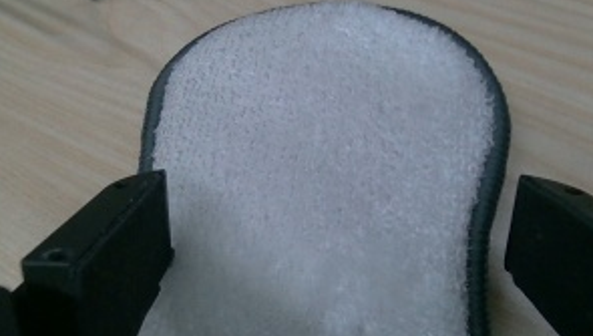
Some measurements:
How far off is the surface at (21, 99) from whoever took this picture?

144 millimeters.

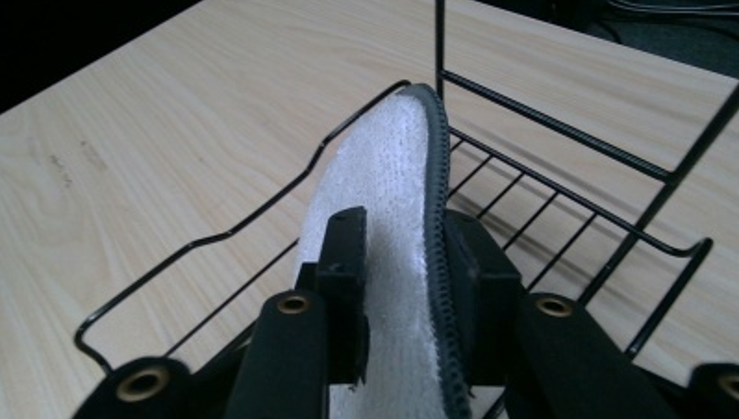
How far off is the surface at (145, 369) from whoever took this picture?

57 millimeters.

